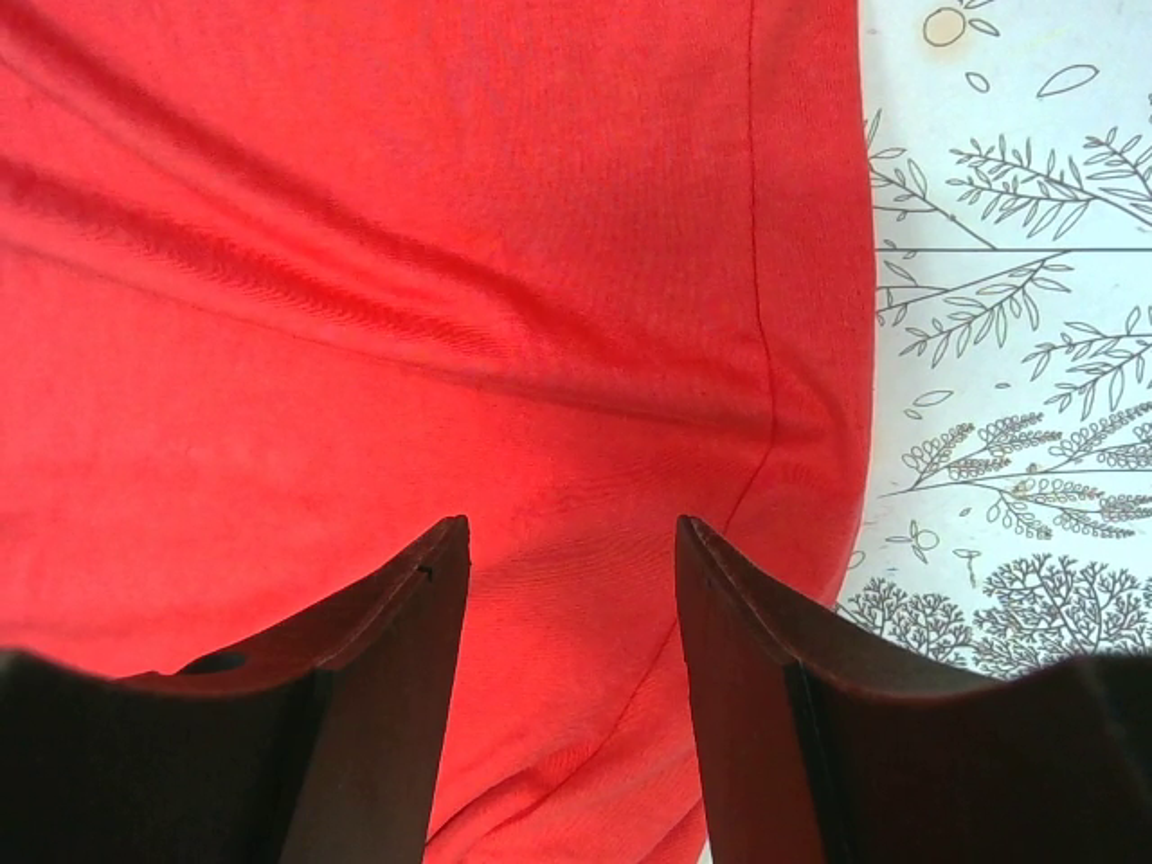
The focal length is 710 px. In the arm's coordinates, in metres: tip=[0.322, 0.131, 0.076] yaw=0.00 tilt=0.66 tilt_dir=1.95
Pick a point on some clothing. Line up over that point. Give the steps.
Clothing: pixel (362, 270)
Where the gripper would land: (628, 456)
Error right in the picture: about -0.081 m
Error up in the picture: about 0.050 m
Picture right, in the arm's axes = (cos(yaw), sin(yaw)) = (cos(0.00), sin(0.00)) = (1.000, 0.000)
Picture up, in the arm's axes = (-sin(yaw), cos(yaw)) = (0.000, 1.000)
Move = error right * picture right + error up * picture up = -0.081 * (1.000, 0.000) + 0.050 * (0.000, 1.000) = (-0.081, 0.050) m
Target = tip + move = (0.322, 0.131) + (-0.081, 0.050) = (0.241, 0.181) m
Length of the move = sqrt((-0.081)^2 + 0.050^2) = 0.095 m
Lined up before moving (within 0.02 m)? 0.095 >= 0.02, so no
